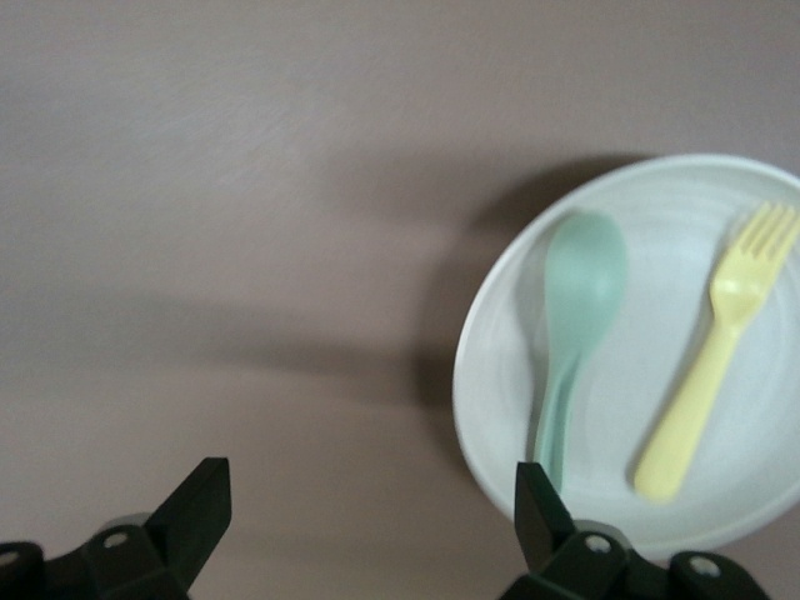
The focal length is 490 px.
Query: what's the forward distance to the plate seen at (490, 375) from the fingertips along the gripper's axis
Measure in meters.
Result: 0.085 meters
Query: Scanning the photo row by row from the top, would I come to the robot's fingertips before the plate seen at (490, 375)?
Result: no
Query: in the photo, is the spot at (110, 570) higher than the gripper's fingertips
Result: no
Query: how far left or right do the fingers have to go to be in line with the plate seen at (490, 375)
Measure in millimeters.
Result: right: 54 millimeters
